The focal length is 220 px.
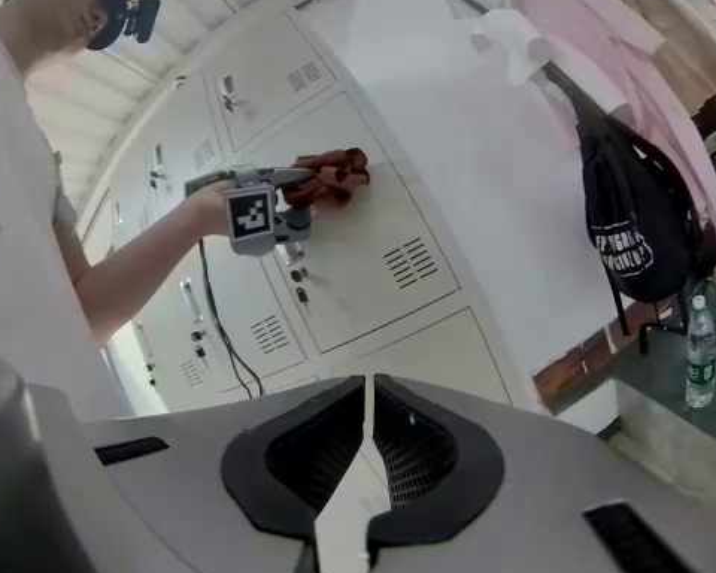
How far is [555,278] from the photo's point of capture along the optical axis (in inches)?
24.87

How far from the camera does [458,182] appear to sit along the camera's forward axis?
66.3 cm

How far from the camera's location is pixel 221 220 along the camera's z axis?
22.3 cm

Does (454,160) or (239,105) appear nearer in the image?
(239,105)

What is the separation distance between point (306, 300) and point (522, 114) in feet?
3.159

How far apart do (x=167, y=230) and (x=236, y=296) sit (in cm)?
23.7

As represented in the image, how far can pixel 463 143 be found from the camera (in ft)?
2.103

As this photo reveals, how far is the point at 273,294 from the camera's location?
0.400m

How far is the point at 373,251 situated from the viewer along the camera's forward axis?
1.158ft

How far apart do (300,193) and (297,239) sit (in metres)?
0.081

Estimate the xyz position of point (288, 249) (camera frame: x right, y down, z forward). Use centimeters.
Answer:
(-12.3, -6.4, 38.7)

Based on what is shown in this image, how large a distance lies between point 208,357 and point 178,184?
1.384 feet

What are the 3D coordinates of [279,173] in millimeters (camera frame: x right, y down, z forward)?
(-112, -159, 289)

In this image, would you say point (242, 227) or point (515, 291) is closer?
point (242, 227)

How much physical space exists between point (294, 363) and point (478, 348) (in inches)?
12.44

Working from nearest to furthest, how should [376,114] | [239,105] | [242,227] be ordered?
[242,227], [376,114], [239,105]

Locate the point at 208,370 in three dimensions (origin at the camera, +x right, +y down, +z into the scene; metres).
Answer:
(-0.341, 0.197, 0.453)

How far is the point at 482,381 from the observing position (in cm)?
32.7

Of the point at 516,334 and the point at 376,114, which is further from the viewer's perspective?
the point at 516,334

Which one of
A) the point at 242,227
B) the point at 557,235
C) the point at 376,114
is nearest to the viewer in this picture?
the point at 242,227

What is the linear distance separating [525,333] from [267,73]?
1.073 meters

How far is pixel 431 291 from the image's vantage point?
1.106ft

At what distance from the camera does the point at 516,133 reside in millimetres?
592
